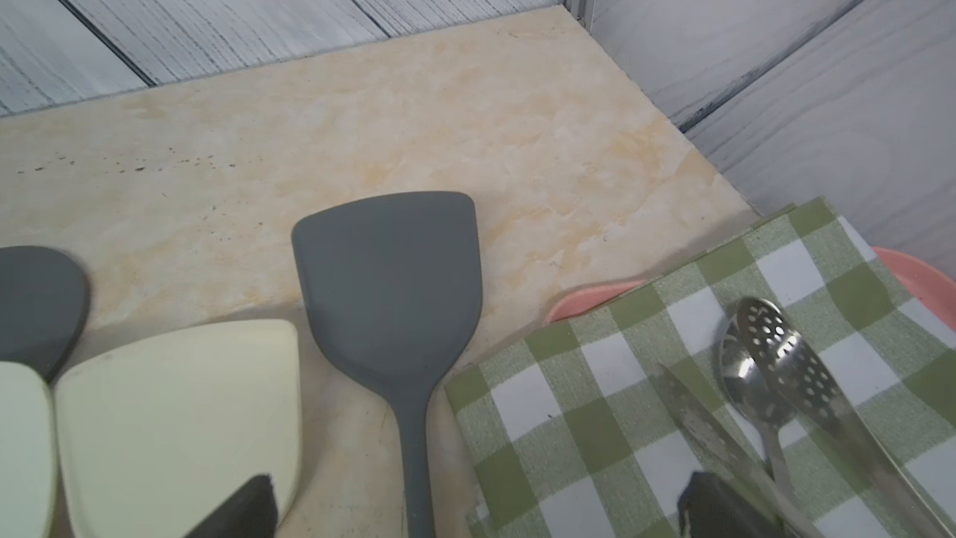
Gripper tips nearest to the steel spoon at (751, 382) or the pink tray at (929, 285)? steel spoon
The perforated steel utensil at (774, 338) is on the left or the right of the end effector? right
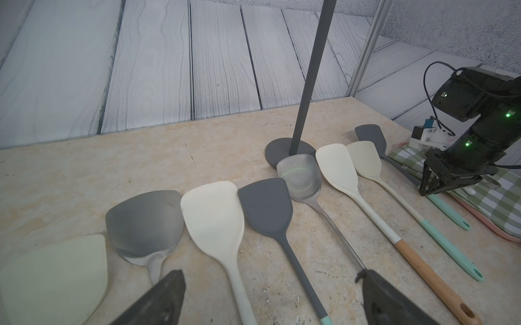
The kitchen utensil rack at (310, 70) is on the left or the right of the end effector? right
